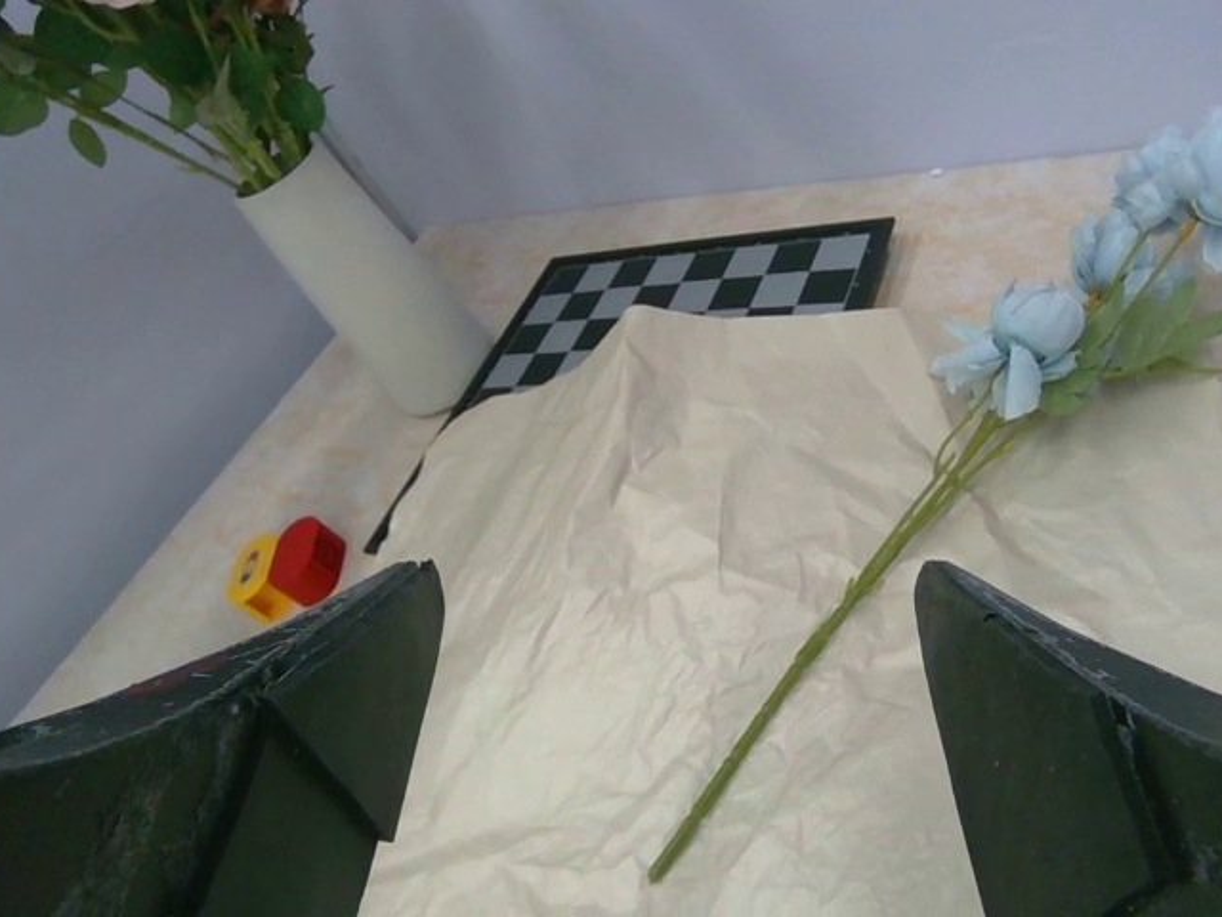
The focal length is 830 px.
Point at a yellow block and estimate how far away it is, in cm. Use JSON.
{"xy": [251, 593], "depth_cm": 59.1}
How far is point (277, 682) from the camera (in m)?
0.090
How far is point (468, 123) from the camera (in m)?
0.805
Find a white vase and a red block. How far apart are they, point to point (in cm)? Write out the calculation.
White vase: pixel (369, 281), depth ≈ 60.5 cm
Red block: pixel (308, 562), depth ≈ 58.9 cm
Offset across the image ≈ 20.8 cm
Depth offset = 60.5 − 58.9 = 1.6 cm
Distance = √(offset across the image² + depth offset²) = √(20.8² + 1.6²) = 20.9 cm
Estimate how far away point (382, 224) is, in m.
0.616
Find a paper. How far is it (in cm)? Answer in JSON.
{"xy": [650, 507], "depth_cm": 46.8}
